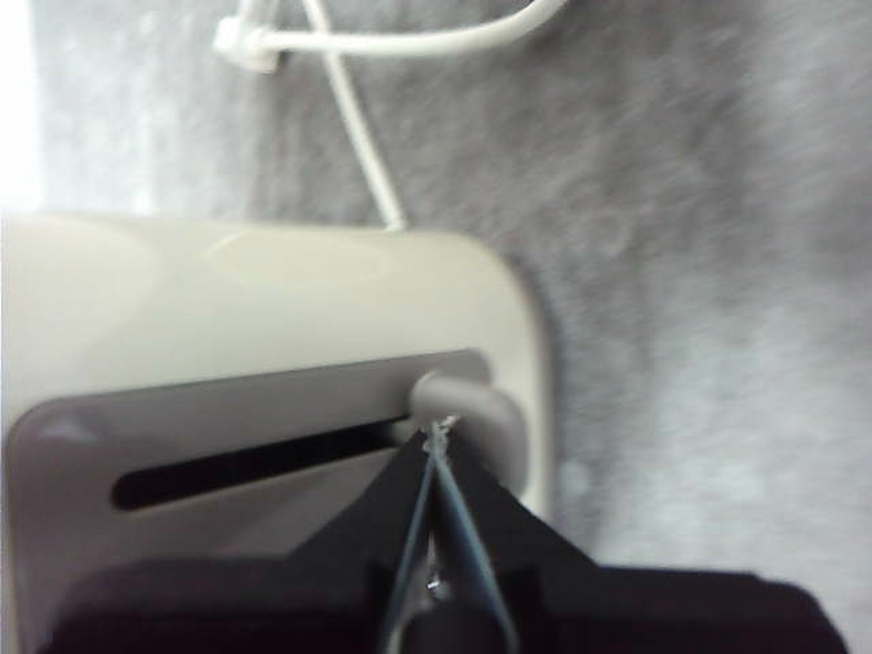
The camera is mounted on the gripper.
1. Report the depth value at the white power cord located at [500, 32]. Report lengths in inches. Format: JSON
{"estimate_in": 7.5}
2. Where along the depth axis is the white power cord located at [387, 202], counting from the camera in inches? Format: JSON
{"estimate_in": 10.3}
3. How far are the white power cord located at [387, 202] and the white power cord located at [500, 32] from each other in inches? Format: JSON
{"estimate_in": 3.6}
